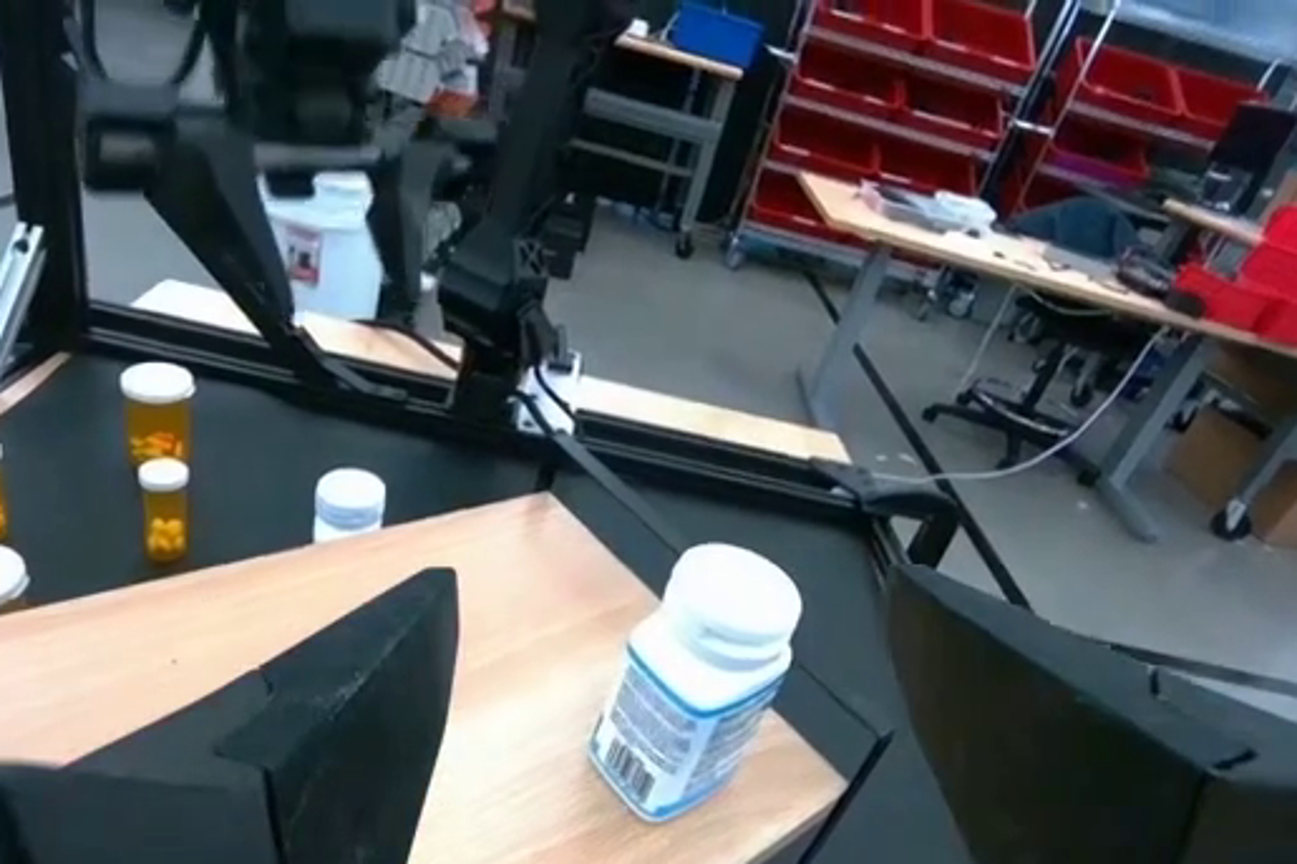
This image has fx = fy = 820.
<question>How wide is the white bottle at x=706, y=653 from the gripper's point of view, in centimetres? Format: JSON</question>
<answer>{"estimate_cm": 4.6}</answer>
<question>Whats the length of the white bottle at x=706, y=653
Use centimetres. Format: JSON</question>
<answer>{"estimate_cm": 9.1}</answer>
